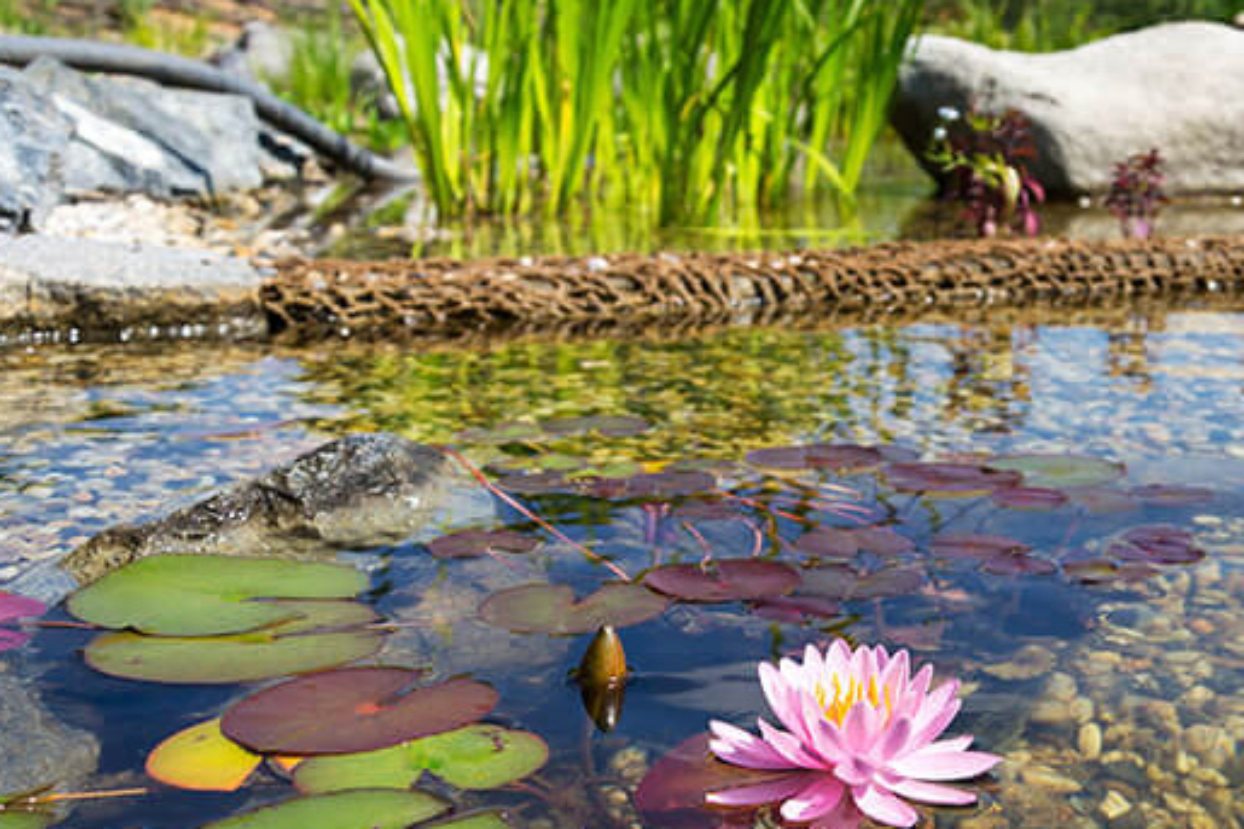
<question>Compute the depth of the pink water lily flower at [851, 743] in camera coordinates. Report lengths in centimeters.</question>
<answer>Approximately 77.2 cm</answer>
